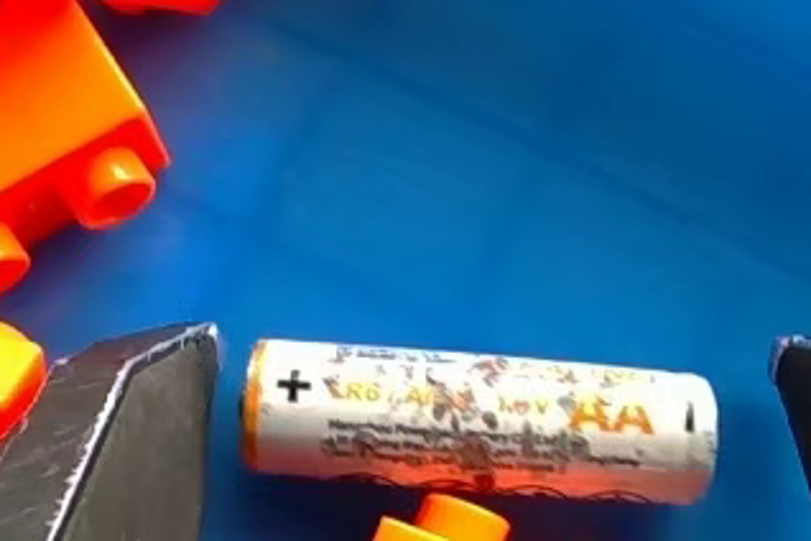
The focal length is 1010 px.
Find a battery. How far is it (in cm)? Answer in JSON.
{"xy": [445, 419], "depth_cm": 10.4}
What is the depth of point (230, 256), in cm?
12.1
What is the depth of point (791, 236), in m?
0.124
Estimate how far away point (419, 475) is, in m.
0.106
